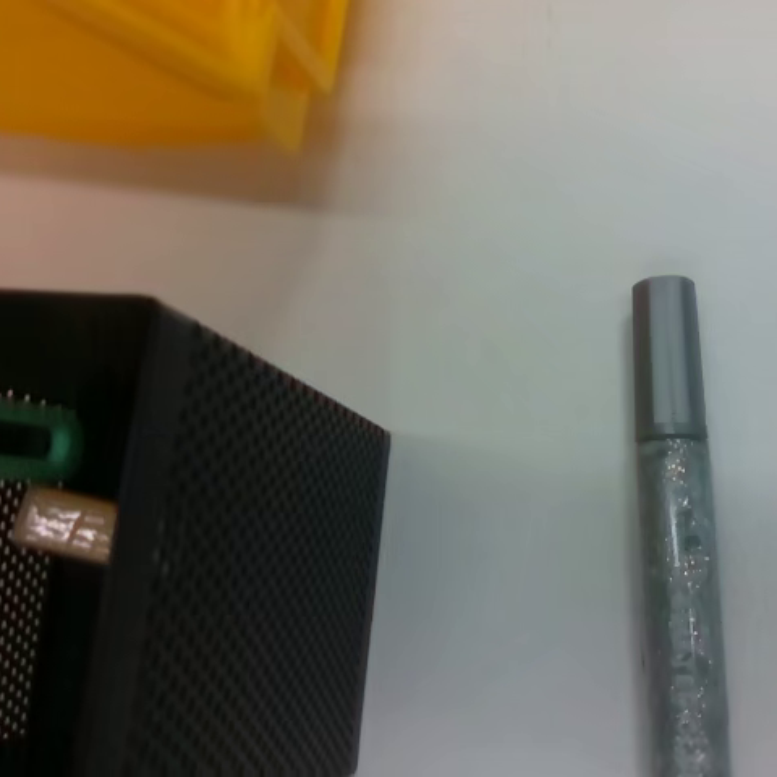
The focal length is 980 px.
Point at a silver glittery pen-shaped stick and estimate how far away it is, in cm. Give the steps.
Position in the image: (675, 502)
Edge pixels: (642, 530), (714, 525)
Span in pixels = √((714 − 642)² + (530 − 525)²) = 72 px
Actual span ≈ 1.3 cm
Distance = focal length × actual span ÷ span in pixels = 980 × 1.3 ÷ 72 = 17.7 cm
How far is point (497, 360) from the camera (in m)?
0.209
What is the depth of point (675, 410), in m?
0.187
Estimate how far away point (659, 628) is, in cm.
18.4
